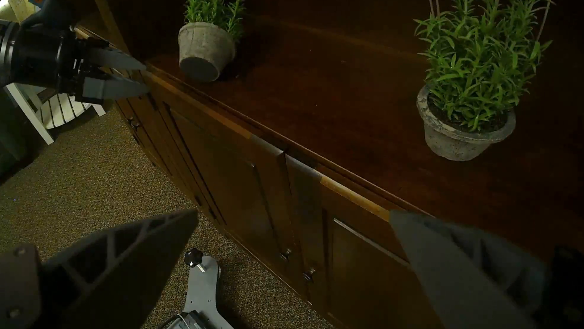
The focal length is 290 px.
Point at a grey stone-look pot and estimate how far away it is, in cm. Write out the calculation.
Location: (207, 46)
Opposite edges: (205, 22), (209, 81)
Apparent size = sqrt((209 - 205)^2 + (81 - 22)^2) = 59 px
True size ≈ 9.3 cm
Depth = focal length * true size / apparent size = 290 * 9.3 / 59 = 45.7 cm
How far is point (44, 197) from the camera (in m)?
1.334
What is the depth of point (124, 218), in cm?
120.5
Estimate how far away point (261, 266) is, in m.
1.000
